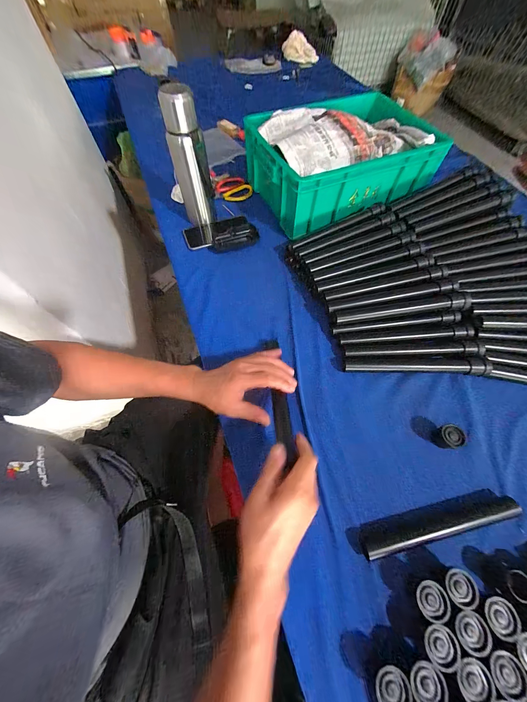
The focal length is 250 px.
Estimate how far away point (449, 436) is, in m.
0.365
